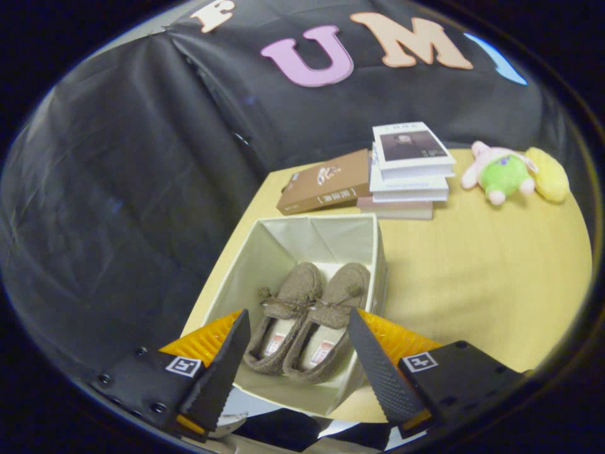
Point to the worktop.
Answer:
(479, 283)

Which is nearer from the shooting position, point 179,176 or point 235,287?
point 235,287

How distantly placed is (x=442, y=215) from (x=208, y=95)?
1.029 metres

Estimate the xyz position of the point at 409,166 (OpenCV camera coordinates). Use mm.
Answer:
(217, -144, 364)

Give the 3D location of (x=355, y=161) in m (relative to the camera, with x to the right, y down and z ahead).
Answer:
(0.140, -0.201, 0.516)

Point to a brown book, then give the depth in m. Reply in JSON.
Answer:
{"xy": [324, 183], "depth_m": 0.516}

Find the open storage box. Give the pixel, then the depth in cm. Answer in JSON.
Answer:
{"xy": [273, 251], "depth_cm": 36.5}

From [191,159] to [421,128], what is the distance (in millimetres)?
829

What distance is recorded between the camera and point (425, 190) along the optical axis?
35.7 centimetres

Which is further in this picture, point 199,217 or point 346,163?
point 199,217

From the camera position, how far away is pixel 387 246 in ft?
1.269

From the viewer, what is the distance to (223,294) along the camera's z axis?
0.857 ft

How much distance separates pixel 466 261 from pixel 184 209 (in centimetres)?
86.2

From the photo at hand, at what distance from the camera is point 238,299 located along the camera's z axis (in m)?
0.284

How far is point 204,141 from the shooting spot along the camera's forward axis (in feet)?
2.411

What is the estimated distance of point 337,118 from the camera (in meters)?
0.712

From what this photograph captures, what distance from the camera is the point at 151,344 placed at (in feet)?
1.537

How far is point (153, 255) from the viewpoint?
57.2 cm

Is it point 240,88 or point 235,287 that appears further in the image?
point 240,88

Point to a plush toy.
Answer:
(502, 174)

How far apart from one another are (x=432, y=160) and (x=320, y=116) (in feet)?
1.812
